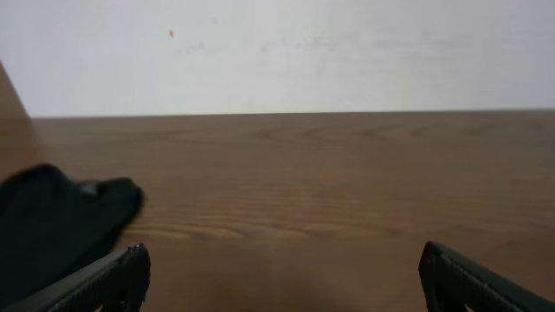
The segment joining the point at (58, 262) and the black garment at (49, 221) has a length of 6.5 cm.
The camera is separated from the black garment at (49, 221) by 30.4 cm.
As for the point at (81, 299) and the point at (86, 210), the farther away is the point at (86, 210).
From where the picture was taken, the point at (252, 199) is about 37.3 cm away.
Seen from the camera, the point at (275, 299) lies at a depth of 25.4 cm.
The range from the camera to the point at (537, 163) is 43.6 cm.
